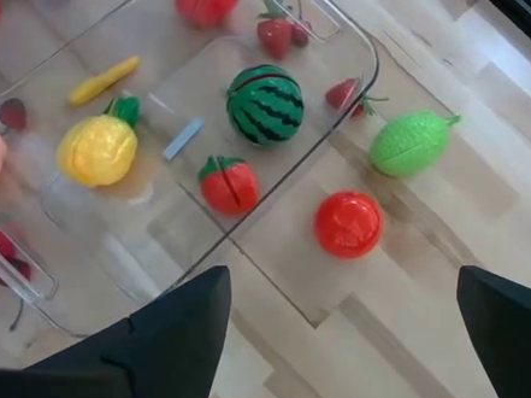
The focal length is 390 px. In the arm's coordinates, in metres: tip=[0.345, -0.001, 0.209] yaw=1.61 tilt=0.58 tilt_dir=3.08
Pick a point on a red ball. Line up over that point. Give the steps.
Red ball: pixel (348, 216)
Spot straight below the gripper: (315, 295)
Gap right in the picture: about 0.022 m
Gap up in the picture: about 0.057 m
Picture right, in the arm's axes = (cos(yaw), sin(yaw)) = (cos(1.61), sin(1.61)) = (-0.039, 0.999)
Picture up, in the arm's axes = (-sin(yaw), cos(yaw)) = (-0.999, -0.039)
Move = gap right * picture right + gap up * picture up = 0.022 * (-0.039, 0.999) + 0.057 * (-0.999, -0.039) = (-0.058, 0.020) m
New position = tip + move = (0.345, -0.001) + (-0.058, 0.020) = (0.287, 0.019) m
Length of the move = sqrt((-0.058)^2 + 0.020^2) = 0.061 m
Lined up to begin with (within 0.02 m)? 0.061 >= 0.02, so no
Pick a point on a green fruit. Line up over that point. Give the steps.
Green fruit: pixel (409, 145)
Spot straight below the gripper: (315, 295)
Gap right in the picture: about 0.074 m
Gap up in the picture: about 0.116 m
Picture right, in the arm's axes = (cos(yaw), sin(yaw)) = (cos(1.61), sin(1.61)) = (-0.039, 0.999)
Picture up, in the arm's axes = (-sin(yaw), cos(yaw)) = (-0.999, -0.039)
Move = gap right * picture right + gap up * picture up = 0.074 * (-0.039, 0.999) + 0.116 * (-0.999, -0.039) = (-0.119, 0.069) m
New position = tip + move = (0.345, -0.001) + (-0.119, 0.069) = (0.226, 0.068) m
Length of the move = sqrt((-0.119)^2 + 0.069^2) = 0.138 m
Lined up to begin with (within 0.02 m)? 0.138 >= 0.02, so no
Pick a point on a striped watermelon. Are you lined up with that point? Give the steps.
Striped watermelon: pixel (265, 104)
Spot straight below the gripper: (315, 295)
Gap right in the picture: about -0.041 m
Gap up in the picture: about 0.140 m
Picture right, in the arm's axes = (cos(yaw), sin(yaw)) = (cos(1.61), sin(1.61)) = (-0.039, 0.999)
Picture up, in the arm's axes = (-sin(yaw), cos(yaw)) = (-0.999, -0.039)
Move = gap right * picture right + gap up * picture up = -0.041 * (-0.039, 0.999) + 0.140 * (-0.999, -0.039) = (-0.138, -0.046) m
New position = tip + move = (0.345, -0.001) + (-0.138, -0.046) = (0.207, -0.047) m
Length of the move = sqrt((-0.138)^2 + (-0.046)^2) = 0.145 m
Lined up (within 0.02 m)? 0.145 >= 0.02, so no
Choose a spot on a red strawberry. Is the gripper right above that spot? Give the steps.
Red strawberry: pixel (22, 265)
Spot straight below the gripper: (315, 295)
Gap right in the picture: about -0.229 m
Gap up in the picture: about 0.021 m
Picture right, in the arm's axes = (cos(yaw), sin(yaw)) = (cos(1.61), sin(1.61)) = (-0.039, 0.999)
Picture up, in the arm's axes = (-sin(yaw), cos(yaw)) = (-0.999, -0.039)
Move = gap right * picture right + gap up * picture up = -0.229 * (-0.039, 0.999) + 0.021 * (-0.999, -0.039) = (-0.012, -0.230) m
New position = tip + move = (0.345, -0.001) + (-0.012, -0.230) = (0.333, -0.231) m
Length of the move = sqrt((-0.012)^2 + (-0.230)^2) = 0.230 m
Lined up (within 0.02 m)? 0.230 >= 0.02, so no
